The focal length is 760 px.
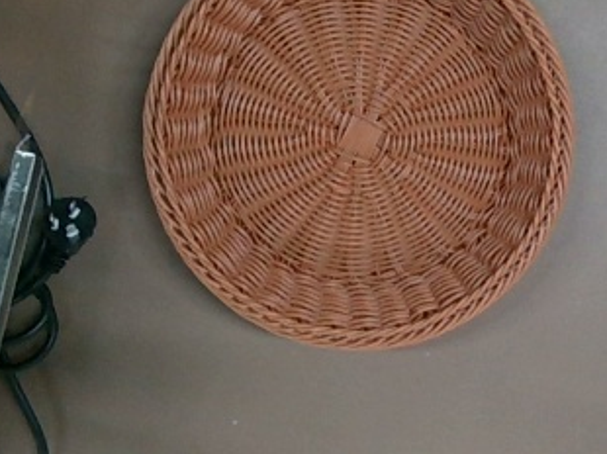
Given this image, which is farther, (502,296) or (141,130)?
(141,130)

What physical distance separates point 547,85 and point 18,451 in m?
0.474

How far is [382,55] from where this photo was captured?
53.7 cm

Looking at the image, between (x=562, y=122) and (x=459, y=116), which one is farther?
(x=459, y=116)

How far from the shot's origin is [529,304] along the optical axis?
0.570 metres

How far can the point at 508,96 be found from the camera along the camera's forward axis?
0.529 meters

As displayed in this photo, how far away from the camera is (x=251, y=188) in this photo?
554 mm

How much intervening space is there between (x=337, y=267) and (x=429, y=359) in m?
0.105

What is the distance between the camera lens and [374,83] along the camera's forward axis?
1.772 feet

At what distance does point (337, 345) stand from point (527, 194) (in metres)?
0.170

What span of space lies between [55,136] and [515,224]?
0.336m

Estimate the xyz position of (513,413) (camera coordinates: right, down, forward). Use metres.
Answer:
(0.165, 0.147, 0.582)

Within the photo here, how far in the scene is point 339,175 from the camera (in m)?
0.550

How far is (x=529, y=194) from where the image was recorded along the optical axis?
52.0 cm

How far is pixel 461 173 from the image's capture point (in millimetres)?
544

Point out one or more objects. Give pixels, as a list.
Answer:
- cable (10, 404)

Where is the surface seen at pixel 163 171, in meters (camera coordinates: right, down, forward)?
(-0.091, -0.037, 0.522)

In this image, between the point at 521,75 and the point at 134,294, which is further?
the point at 134,294
